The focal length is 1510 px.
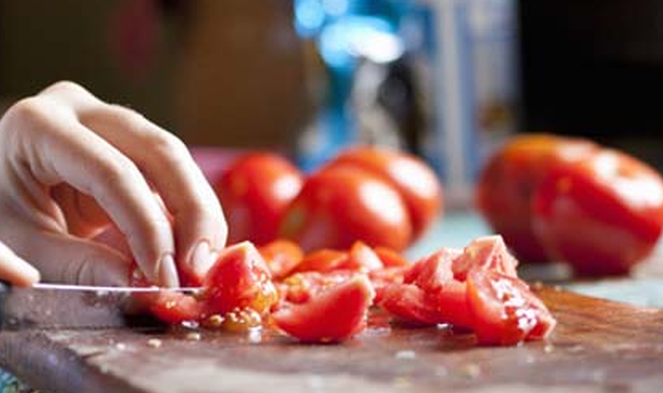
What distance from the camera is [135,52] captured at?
2367 mm

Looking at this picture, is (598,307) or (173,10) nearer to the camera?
(598,307)

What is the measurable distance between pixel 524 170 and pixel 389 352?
1.79 feet

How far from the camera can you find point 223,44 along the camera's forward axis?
2210mm

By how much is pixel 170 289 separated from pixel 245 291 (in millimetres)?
37

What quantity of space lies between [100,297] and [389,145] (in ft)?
3.58

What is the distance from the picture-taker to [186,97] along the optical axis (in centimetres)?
233

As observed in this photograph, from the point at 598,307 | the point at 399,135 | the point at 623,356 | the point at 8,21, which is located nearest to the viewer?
the point at 623,356

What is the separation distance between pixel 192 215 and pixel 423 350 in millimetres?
153

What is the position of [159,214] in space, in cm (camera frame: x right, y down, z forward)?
(-8, 1, 73)

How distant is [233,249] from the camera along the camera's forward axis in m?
0.74

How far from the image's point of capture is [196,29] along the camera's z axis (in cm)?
229

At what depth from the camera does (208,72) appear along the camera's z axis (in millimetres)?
2235

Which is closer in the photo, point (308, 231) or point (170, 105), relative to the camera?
point (308, 231)

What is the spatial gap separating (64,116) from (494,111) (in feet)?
2.98

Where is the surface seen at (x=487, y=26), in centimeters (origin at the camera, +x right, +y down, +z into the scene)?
(16, -18, 161)

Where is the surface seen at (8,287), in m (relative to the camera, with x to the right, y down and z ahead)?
(-0.14, 0.04, 0.64)

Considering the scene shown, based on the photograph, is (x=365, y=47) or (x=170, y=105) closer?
(x=365, y=47)

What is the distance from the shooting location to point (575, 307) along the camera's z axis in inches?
30.0

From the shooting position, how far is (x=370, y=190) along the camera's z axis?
1.09m

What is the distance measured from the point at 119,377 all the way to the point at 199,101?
172cm

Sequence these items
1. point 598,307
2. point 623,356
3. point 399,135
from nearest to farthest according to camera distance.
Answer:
point 623,356, point 598,307, point 399,135

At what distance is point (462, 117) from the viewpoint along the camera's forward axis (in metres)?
1.62
